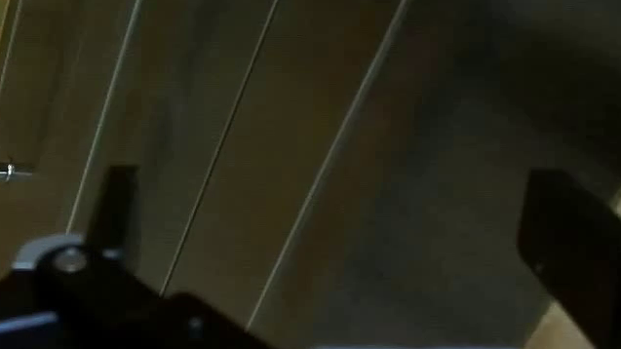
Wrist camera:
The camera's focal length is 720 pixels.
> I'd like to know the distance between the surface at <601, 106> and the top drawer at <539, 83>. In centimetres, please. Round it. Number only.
2
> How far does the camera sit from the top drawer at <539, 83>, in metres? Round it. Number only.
0.24
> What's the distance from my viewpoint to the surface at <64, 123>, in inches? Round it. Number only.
23
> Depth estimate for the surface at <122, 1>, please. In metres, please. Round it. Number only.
0.49
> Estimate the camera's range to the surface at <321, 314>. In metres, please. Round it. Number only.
0.31
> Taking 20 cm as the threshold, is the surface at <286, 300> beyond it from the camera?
Yep
